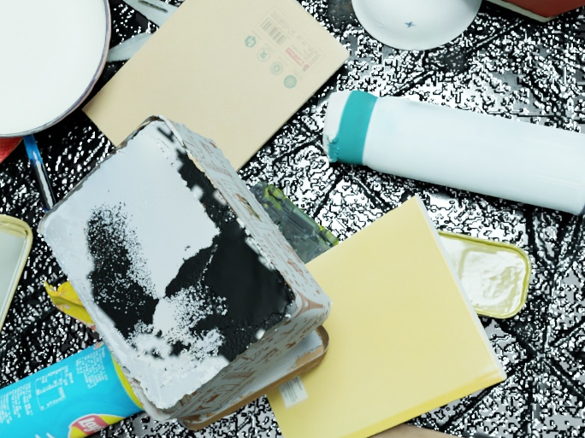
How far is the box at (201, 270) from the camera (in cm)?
58.7
